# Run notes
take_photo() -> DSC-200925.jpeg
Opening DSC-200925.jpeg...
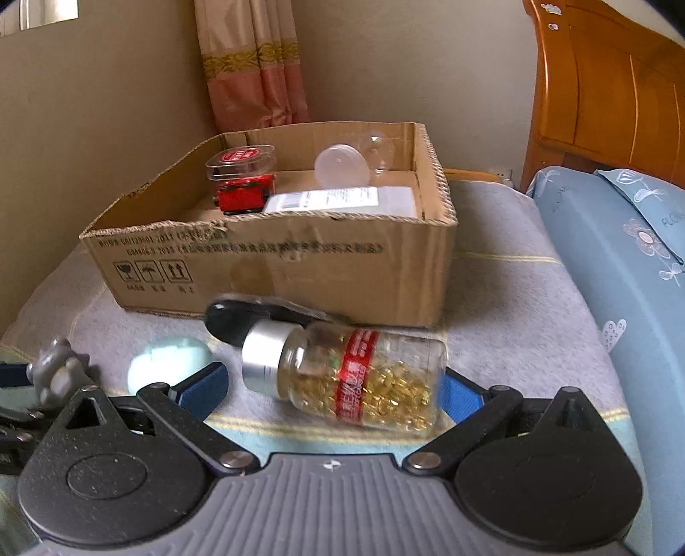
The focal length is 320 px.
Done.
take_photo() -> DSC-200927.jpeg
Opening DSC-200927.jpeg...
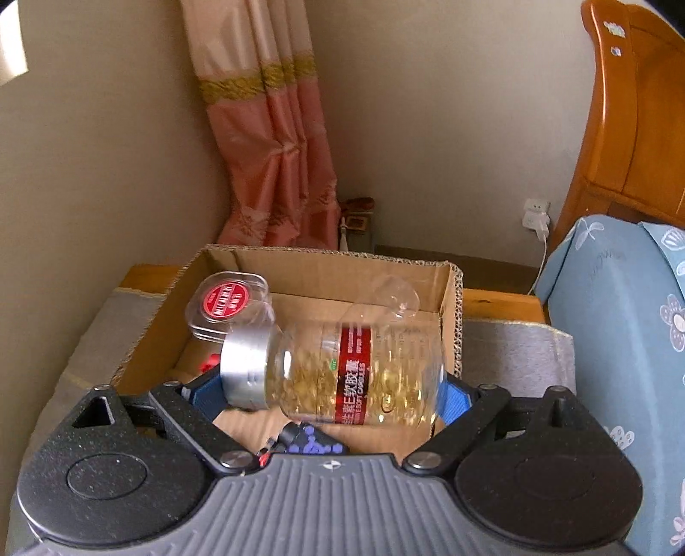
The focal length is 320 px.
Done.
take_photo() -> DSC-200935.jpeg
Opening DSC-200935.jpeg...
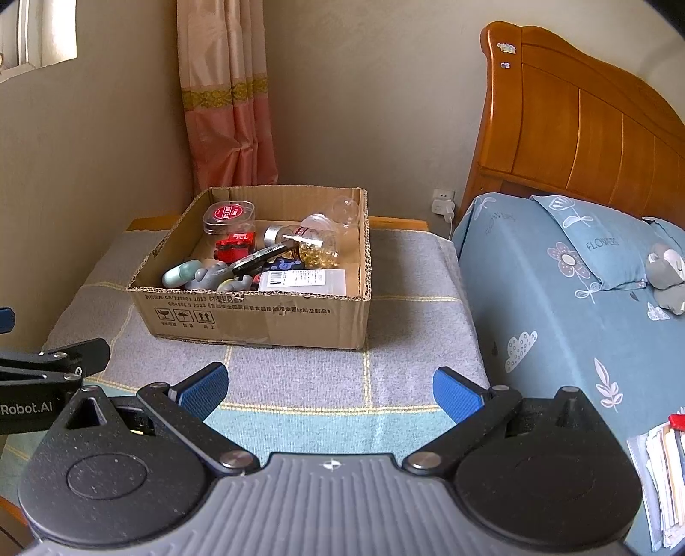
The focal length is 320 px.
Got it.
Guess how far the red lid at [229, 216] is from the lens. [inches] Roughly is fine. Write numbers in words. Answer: seventeen inches
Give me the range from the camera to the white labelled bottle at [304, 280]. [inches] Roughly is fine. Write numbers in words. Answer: twelve inches
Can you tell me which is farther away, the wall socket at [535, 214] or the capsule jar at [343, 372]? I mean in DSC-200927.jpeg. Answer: the wall socket
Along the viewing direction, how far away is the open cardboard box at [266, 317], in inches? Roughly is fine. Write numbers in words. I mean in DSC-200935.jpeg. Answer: twelve inches
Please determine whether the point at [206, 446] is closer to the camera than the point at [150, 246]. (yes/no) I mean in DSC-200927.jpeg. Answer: yes
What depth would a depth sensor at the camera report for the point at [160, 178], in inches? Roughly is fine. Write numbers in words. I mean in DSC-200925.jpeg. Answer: ten inches
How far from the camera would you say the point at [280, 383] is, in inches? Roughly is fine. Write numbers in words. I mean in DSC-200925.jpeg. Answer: five inches
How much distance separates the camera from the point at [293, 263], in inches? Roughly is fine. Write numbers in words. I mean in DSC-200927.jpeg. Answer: twelve inches
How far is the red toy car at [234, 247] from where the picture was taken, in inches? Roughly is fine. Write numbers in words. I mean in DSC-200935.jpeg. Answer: fifteen inches
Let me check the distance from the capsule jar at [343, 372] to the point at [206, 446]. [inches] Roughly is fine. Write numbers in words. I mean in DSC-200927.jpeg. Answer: two inches
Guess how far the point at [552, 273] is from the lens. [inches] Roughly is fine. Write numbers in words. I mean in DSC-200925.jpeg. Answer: nine inches
